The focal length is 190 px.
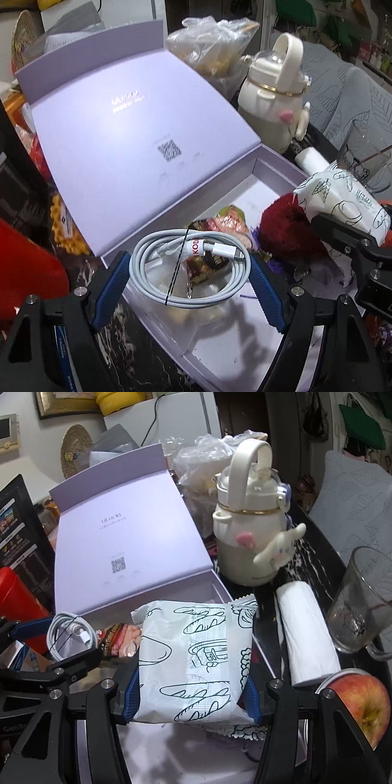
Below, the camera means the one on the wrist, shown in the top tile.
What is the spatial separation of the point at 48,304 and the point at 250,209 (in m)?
0.220

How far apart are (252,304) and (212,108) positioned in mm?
225

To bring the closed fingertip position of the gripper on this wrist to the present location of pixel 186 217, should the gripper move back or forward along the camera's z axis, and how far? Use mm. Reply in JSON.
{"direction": "forward", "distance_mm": 67}

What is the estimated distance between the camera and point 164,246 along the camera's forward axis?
0.110 metres

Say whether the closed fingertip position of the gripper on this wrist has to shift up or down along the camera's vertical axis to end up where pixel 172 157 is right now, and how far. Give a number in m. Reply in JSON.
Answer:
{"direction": "up", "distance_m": 0.078}

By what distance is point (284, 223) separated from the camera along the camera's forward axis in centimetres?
15.1

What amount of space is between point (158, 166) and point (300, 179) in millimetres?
164

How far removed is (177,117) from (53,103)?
15.7 centimetres

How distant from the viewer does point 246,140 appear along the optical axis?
0.687 feet

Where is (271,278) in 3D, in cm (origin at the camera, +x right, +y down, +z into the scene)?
(4.0, 4.2, 8.3)

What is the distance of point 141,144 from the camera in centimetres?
17.1

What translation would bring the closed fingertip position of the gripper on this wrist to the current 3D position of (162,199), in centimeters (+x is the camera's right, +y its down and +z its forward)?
(-2.4, -3.8, 3.5)

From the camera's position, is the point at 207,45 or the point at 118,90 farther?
the point at 207,45

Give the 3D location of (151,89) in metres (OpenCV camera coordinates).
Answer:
(-0.052, -0.130, 0.193)

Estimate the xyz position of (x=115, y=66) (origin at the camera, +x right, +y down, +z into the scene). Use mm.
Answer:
(-106, -179, 190)

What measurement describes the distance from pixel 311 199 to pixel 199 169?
4.23 inches

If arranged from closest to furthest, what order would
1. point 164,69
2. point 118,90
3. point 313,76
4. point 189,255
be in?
point 189,255 < point 118,90 < point 164,69 < point 313,76

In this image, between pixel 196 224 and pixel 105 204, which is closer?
pixel 105 204

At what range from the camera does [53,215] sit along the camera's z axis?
0.173m

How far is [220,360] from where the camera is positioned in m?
0.127

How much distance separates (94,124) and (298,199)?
0.669 feet

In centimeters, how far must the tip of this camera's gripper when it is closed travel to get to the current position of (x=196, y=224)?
4.5

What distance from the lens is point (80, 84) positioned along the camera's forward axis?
170mm

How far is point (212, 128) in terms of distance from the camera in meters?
0.199

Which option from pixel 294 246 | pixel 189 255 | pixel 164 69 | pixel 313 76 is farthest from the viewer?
pixel 313 76

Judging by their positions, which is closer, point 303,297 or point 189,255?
point 303,297

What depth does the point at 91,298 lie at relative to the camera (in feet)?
0.204
